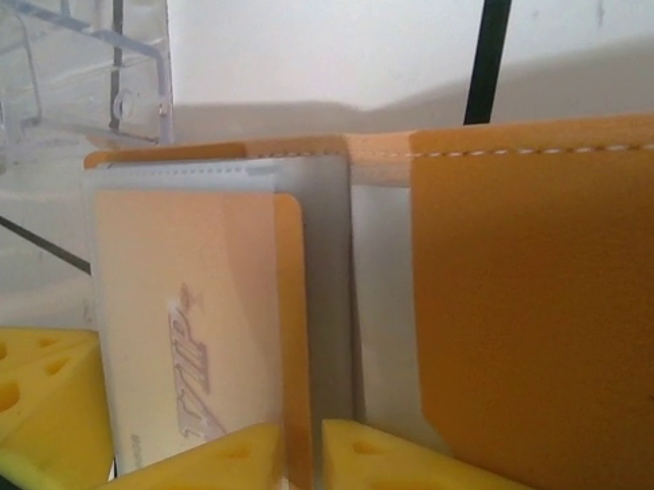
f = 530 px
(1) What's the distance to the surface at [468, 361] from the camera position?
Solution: 7.5 cm
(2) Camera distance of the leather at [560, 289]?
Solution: 6.6 cm
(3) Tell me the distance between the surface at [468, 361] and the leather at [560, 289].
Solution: 1.7 cm
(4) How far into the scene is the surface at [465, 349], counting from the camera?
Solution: 7.5 cm
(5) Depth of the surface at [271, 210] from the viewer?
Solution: 8.5 cm
